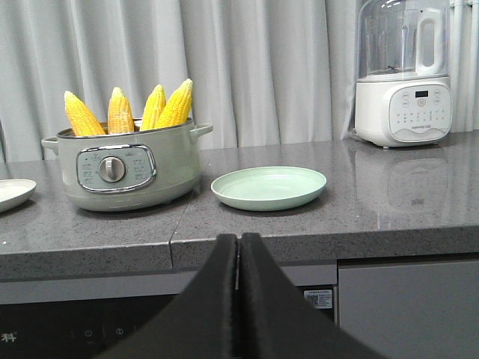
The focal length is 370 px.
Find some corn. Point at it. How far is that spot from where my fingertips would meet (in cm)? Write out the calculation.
Where the fingertips would meet: at (240, 260), depth ~ 12.0 cm
Corn: at (128, 112), depth ~ 76.2 cm
Ahead = object depth - fingertip depth = 76.2 - 12.0 = 64.2 cm
Right of the fingertips ~ -22.9 cm
Down from the fingertips ~ -14.3 cm
Straight-line distance = sqrt(ahead**2 + right**2 + down**2) = sqrt(64.2**2 + (-22.9)**2 + (-14.3)**2) = 69.6 cm
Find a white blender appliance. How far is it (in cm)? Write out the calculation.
Pixel: (403, 75)
Edges: (356, 74), (448, 74)
Apparent size = 448 - 356 = 92 px
Physical size ~ 23.8 cm
Distance from the camera = focal length * physical size / apparent size = 370 * 23.8 / 92 = 95.7 cm
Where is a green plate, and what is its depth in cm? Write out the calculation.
Pixel: (269, 188)
Edges: (210, 188), (324, 188)
Apparent size = 324 - 210 = 114 px
Physical size ~ 19.1 cm
Distance from the camera = focal length * physical size / apparent size = 370 * 19.1 / 114 = 62.0 cm
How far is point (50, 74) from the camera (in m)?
1.090
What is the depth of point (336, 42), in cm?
106.1
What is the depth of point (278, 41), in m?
1.065
